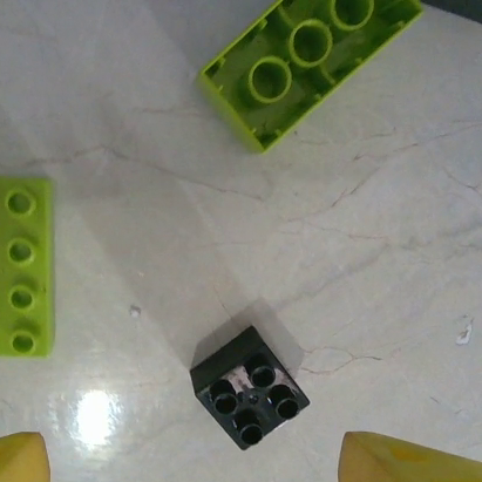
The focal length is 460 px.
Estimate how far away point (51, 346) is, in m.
0.170
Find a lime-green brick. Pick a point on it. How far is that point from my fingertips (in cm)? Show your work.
Where the fingertips would meet: pixel (193, 457), depth ≈ 9.3 cm
Lime-green brick: pixel (1, 216), depth ≈ 15.2 cm
Ahead = object depth - fingertip depth = 15.2 - 9.3 = 5.9 cm
Right of the fingertips ≈ -6.3 cm
Down from the fingertips ≈ -5.7 cm
Total distance = √(ahead² + right² + down²) = √(5.9² + (-6.3)² + (-5.7)²) = 10.3 cm
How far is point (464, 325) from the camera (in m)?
0.190
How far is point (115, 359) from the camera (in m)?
0.179
